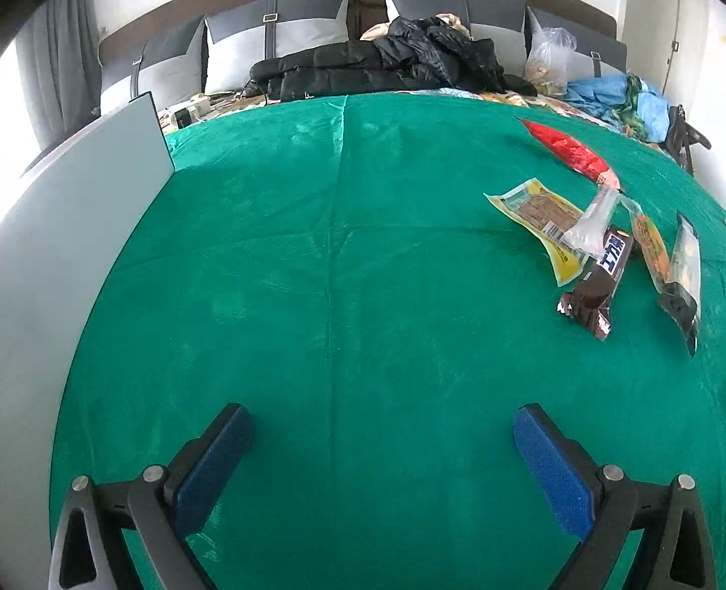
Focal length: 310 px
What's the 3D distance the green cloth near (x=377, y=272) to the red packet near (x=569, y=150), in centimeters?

25 cm.

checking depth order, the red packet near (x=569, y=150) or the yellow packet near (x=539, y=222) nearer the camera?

The yellow packet.

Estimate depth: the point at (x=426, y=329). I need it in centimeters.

13 cm.

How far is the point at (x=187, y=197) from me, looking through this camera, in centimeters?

23 cm.

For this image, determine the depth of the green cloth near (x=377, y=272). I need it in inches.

6 in.

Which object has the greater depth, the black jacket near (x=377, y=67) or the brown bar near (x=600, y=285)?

The black jacket.

